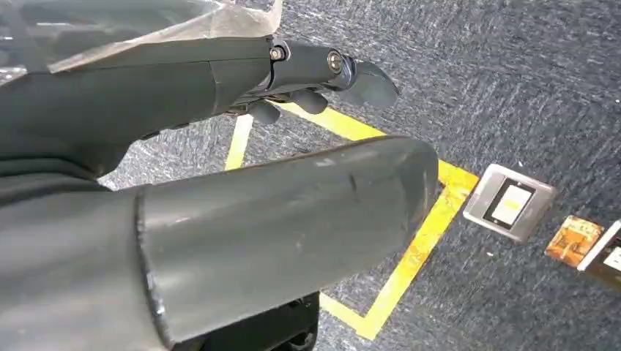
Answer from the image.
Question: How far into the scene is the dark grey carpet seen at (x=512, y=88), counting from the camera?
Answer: about 0.531m

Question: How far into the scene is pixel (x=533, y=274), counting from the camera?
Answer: about 0.601m

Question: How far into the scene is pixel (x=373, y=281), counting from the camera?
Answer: about 0.749m

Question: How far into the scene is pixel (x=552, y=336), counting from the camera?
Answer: about 0.621m

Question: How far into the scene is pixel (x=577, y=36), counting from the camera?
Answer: about 0.482m

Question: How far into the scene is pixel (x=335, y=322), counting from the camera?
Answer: about 0.838m

